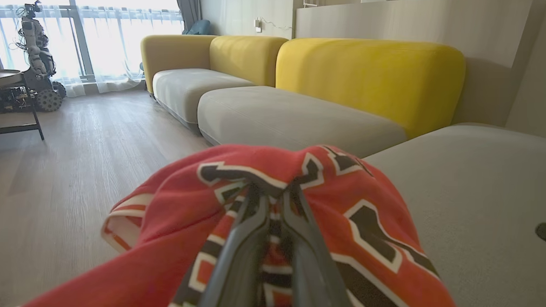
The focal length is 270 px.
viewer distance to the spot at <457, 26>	115.2 centimetres
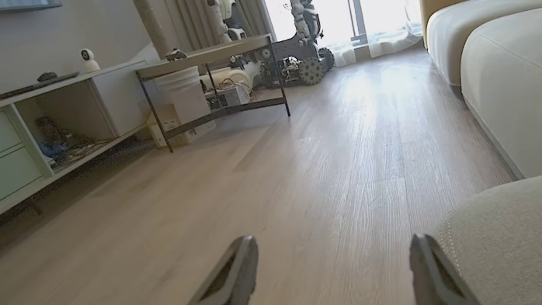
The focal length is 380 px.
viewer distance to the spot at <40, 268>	133.5 centimetres
